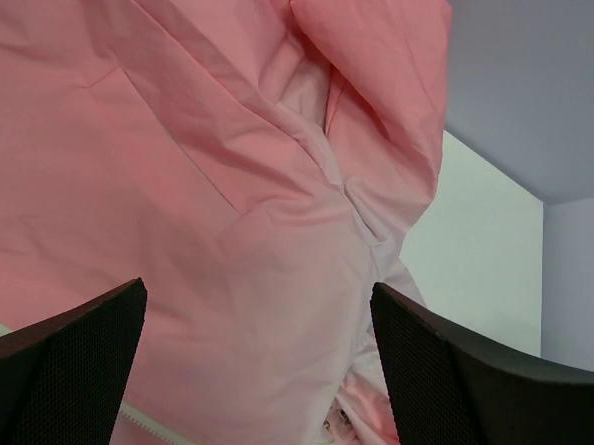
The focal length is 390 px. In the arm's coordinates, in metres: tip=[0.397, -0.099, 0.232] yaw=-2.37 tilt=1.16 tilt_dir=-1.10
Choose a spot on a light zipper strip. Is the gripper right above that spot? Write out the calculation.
Light zipper strip: at (169, 436)
Where the gripper would land: (122, 301)
Offset right in the picture ≈ 0.033 m
Offset up in the picture ≈ -0.103 m
Picture right, in the arm's axes = (cos(yaw), sin(yaw)) = (cos(-2.37), sin(-2.37)) = (-0.717, -0.697)
Picture up, in the arm's axes = (-sin(yaw), cos(yaw)) = (0.697, -0.717)
Move = offset right × picture right + offset up × picture up = 0.033 × (-0.717, -0.697) + (-0.103) × (0.697, -0.717) = (-0.095, 0.051) m
New position = tip + move = (0.397, -0.099) + (-0.095, 0.051) = (0.302, -0.048) m
Length of the move = √((-0.095)² + 0.051²) = 0.108 m
Lined up (within 0.02 m)? 0.108 ≥ 0.02, so no
